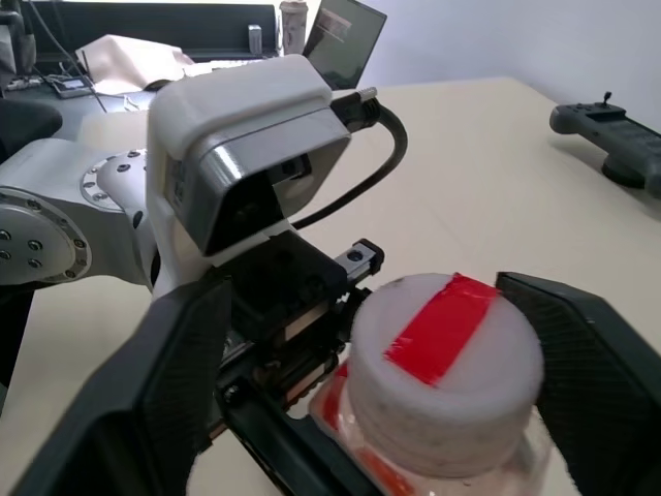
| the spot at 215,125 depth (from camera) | 90 millimetres. |
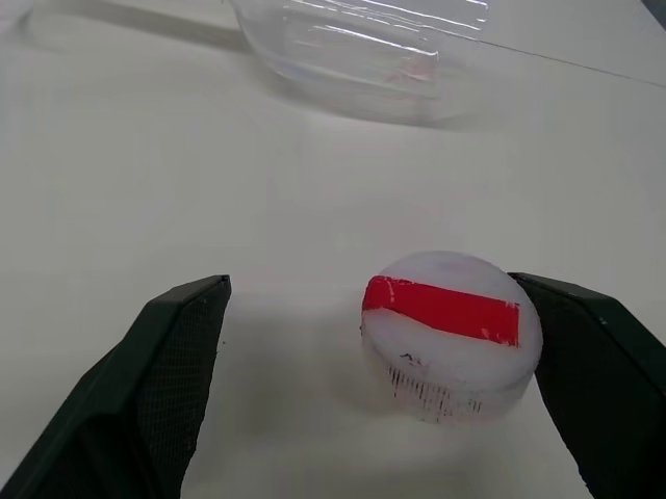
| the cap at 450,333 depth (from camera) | 76 millimetres. |
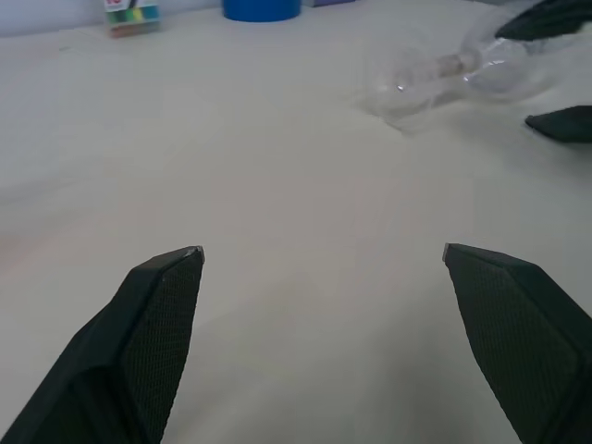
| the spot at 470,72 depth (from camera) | 322 millimetres. |
